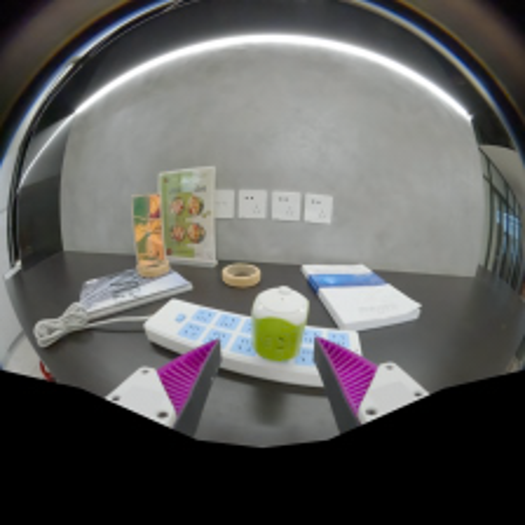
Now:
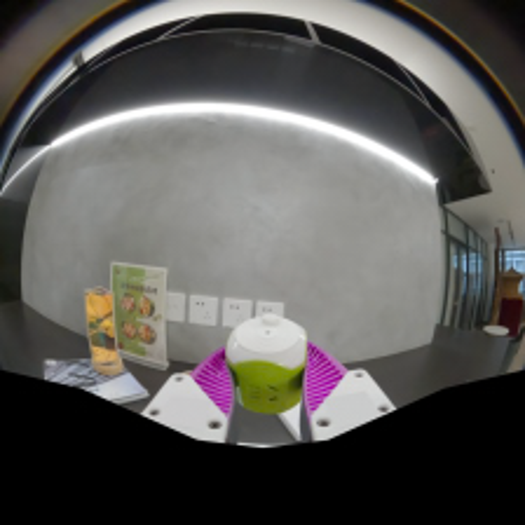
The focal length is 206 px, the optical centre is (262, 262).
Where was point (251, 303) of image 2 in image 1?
[300, 195]
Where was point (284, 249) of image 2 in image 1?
[329, 146]
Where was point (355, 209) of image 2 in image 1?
[395, 118]
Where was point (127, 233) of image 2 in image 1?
[174, 146]
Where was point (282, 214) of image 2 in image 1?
[324, 115]
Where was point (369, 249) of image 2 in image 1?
[413, 157]
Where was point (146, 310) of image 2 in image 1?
[195, 209]
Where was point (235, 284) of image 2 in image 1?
[283, 178]
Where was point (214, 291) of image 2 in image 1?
[263, 185]
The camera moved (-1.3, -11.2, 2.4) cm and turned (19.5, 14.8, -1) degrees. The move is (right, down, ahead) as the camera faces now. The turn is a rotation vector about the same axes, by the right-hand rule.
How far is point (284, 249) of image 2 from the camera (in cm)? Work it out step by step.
Same point in image 1: (329, 146)
Lens distortion: too large to triangulate
Depth by eye ≈ 64.8 cm
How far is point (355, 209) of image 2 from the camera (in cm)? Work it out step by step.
Same point in image 1: (395, 118)
Lens distortion: too large to triangulate
Depth by eye ≈ 70.2 cm
